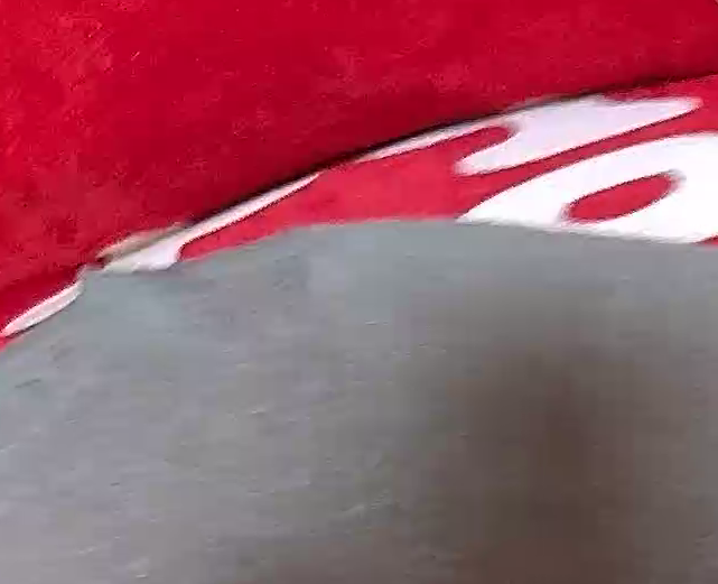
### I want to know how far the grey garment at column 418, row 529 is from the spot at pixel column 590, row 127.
7.5 inches

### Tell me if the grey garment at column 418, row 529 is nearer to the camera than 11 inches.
yes

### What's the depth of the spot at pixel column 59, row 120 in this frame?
9.7 inches

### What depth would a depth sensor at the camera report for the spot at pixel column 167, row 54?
9.2 inches

